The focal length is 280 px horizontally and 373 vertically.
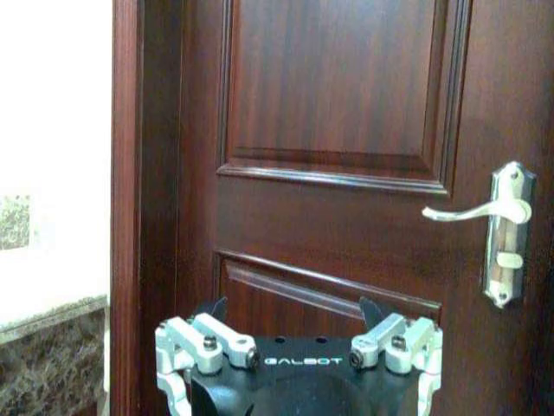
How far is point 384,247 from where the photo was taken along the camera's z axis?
468mm

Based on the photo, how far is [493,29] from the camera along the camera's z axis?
1.280 feet

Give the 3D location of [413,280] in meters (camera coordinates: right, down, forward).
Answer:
(0.210, 0.082, 0.449)

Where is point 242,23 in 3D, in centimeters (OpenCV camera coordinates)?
(-7.7, -28.8, 58.3)

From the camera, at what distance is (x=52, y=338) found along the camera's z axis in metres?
0.551

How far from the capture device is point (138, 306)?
2.013 feet

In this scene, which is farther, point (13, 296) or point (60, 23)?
point (60, 23)

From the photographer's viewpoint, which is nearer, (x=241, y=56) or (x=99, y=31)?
(x=241, y=56)

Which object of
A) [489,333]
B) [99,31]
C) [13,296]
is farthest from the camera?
[99,31]

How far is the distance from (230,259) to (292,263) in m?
0.148

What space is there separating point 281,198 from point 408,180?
22.6cm

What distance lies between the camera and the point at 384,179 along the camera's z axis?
465 millimetres

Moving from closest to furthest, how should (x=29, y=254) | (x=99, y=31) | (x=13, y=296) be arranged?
(x=13, y=296)
(x=99, y=31)
(x=29, y=254)

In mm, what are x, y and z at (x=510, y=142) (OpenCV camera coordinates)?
(312, -70, 386)

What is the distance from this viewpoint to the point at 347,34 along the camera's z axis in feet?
1.587

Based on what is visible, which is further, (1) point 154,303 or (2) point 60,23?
(2) point 60,23

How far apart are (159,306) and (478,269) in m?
0.626

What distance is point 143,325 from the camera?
627 mm

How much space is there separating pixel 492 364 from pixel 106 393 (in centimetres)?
78.1

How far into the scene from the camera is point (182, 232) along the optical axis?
26.65 inches

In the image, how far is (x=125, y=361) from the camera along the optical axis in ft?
2.046

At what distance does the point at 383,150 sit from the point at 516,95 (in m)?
0.174

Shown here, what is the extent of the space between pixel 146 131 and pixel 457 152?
57.2 centimetres
